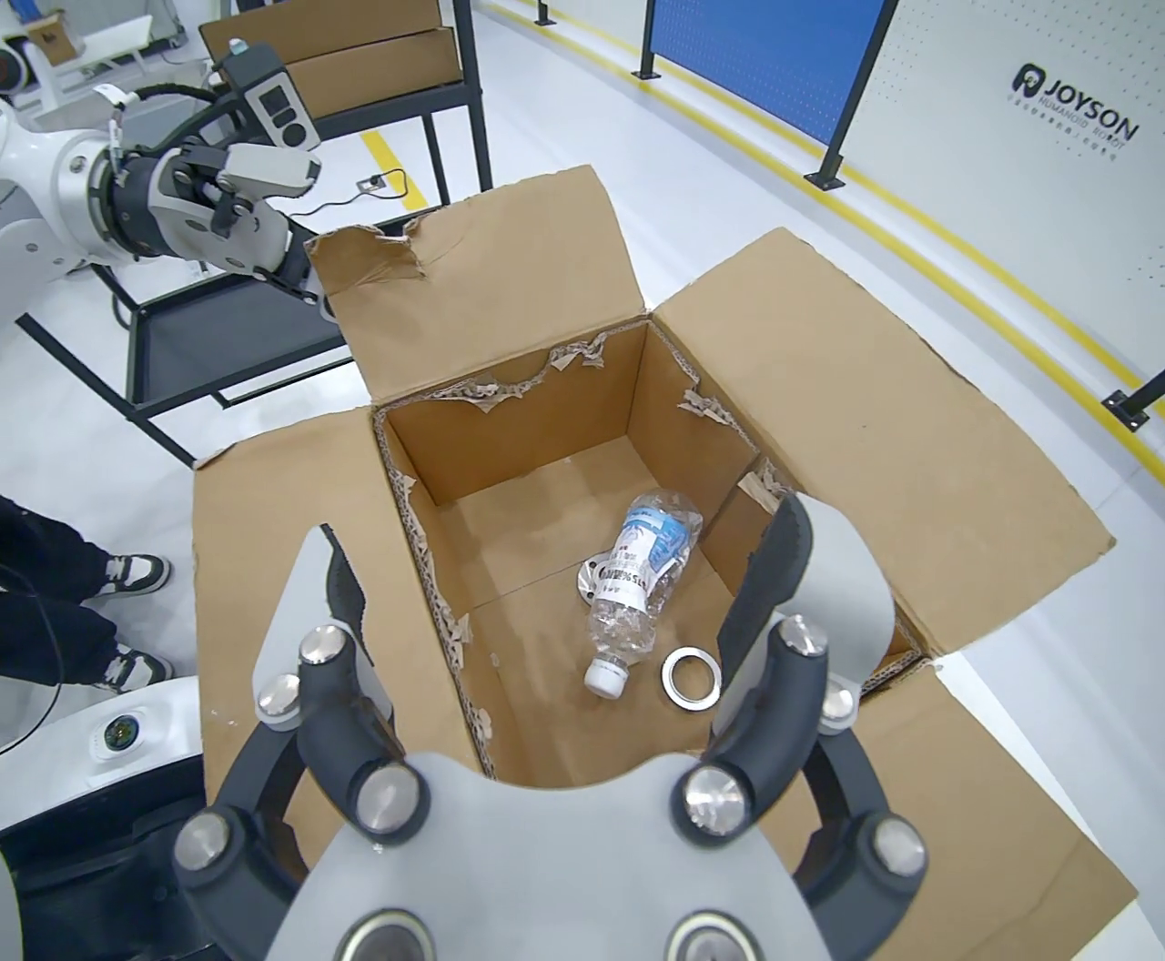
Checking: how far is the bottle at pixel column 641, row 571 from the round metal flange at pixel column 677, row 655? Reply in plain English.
Around 8.6 centimetres.
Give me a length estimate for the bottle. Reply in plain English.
Approximately 18.1 centimetres.
